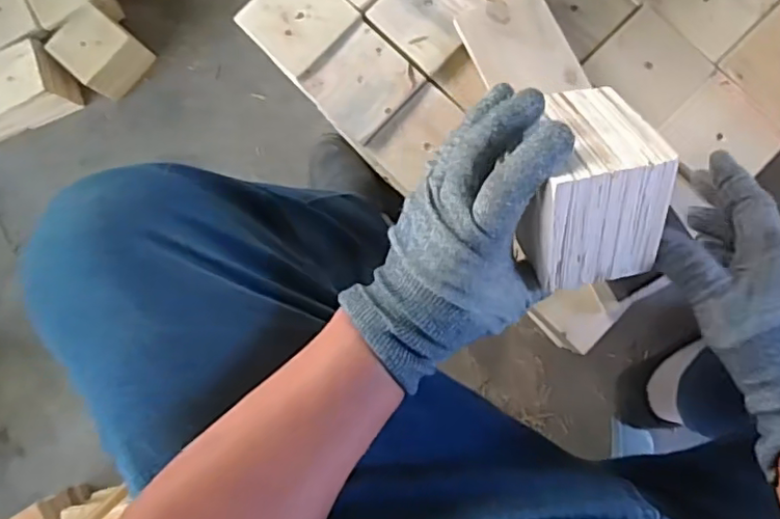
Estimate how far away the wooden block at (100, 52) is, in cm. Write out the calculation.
Opposite edges: (63, 22), (135, 87)
Actual size ≈ 14.0 cm
Size in pixels = √((135 − 63)² + (87 − 22)²) = 97 px
Focal length ≈ 620 px
Distance = focal length × actual size / size in pixels = 620 × 14.0 / 97 = 89.5 cm
